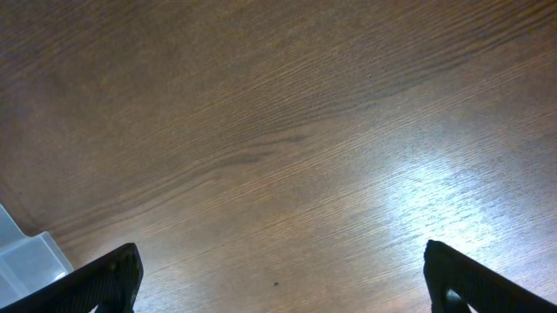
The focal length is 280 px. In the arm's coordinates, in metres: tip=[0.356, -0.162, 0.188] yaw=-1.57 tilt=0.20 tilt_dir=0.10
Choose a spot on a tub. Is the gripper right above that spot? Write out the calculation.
Tub: at (25, 260)
Where the gripper would land: (280, 145)
Error right in the picture ≈ -0.299 m
Error up in the picture ≈ -0.140 m
Picture right, in the arm's axes = (cos(yaw), sin(yaw)) = (cos(-1.57), sin(-1.57)) = (0.001, -1.000)
Picture up, in the arm's axes = (-sin(yaw), cos(yaw)) = (1.000, 0.001)
Move = error right * picture right + error up * picture up = -0.299 * (0.001, -1.000) + (-0.140) * (1.000, 0.001) = (-0.140, 0.299) m
New position = tip + move = (0.356, -0.162) + (-0.140, 0.299) = (0.216, 0.137) m
Distance to move = sqrt((-0.140)^2 + 0.299^2) = 0.330 m
Lined up (within 0.02 m)? 0.330 >= 0.02, so no
